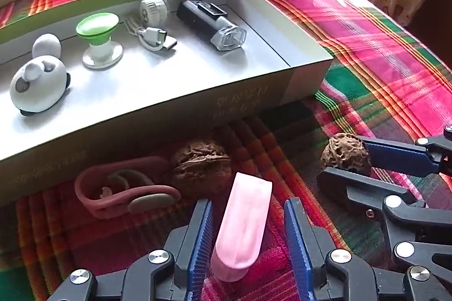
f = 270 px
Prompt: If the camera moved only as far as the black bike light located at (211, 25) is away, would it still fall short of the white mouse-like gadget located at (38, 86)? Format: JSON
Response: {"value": "no"}

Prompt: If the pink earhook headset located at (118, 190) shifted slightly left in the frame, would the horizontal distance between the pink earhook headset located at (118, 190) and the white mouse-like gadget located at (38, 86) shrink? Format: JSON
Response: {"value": "yes"}

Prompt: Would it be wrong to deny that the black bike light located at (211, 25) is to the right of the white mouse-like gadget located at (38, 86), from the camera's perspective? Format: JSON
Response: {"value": "yes"}

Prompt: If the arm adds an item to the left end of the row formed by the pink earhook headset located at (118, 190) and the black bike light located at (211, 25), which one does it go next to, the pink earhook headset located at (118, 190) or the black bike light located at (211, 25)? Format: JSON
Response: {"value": "the pink earhook headset"}

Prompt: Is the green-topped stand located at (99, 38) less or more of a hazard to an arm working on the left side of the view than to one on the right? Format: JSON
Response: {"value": "more"}

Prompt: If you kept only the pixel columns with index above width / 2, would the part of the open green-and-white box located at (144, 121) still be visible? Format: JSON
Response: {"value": "no"}

